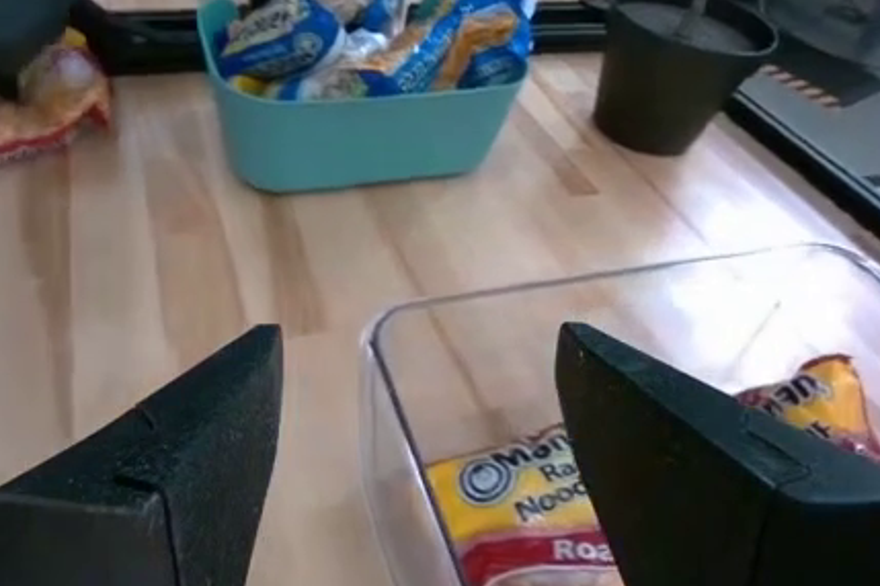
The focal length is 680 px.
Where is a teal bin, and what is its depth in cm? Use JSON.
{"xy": [306, 146], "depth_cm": 39.9}
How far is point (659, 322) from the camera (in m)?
0.388
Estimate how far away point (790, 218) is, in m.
0.480
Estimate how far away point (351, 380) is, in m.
0.333
